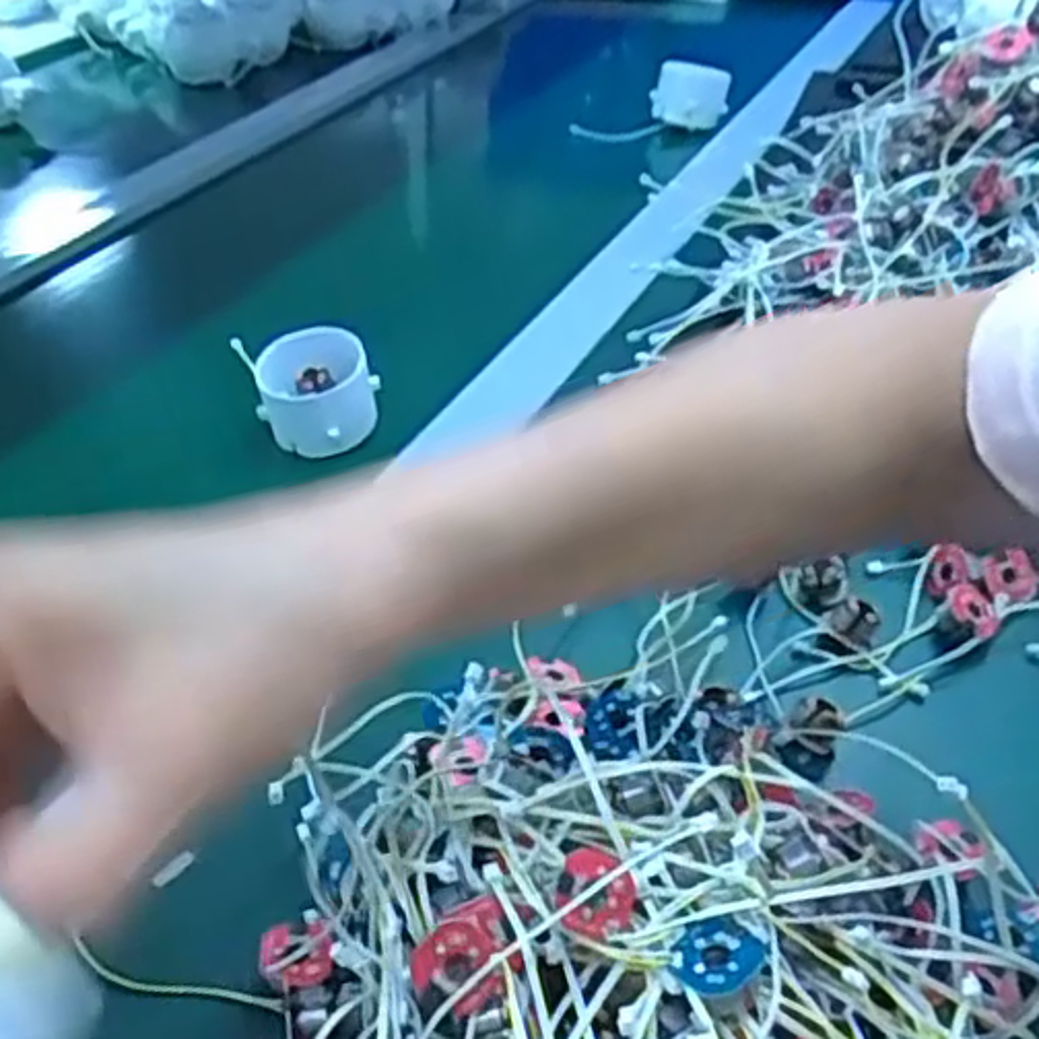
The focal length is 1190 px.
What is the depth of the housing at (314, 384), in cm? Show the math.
Edge pixels: (231, 340), (370, 436)
Physical size ~ 7.7 cm
Size in the image = sqrt((370 - 231)**2 + (436 - 340)**2) = 169 px
Distance = focal length * physical size / size in the image = 1190 * 7.7 / 169 = 54.2 cm
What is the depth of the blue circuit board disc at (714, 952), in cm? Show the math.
Edge pixels: (672, 952), (768, 952)
Physical size ~ 2.1 cm
Size in the image = 768 - 672 = 96 px
Distance = focal length * physical size / size in the image = 1190 * 2.1 / 96 = 26.0 cm
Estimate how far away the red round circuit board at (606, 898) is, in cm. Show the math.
Edge pixels: (599, 847), (599, 941)
Physical size ~ 2.1 cm
Size in the image = 941 - 847 = 94 px
Distance = focal length * physical size / size in the image = 1190 * 2.1 / 94 = 26.6 cm
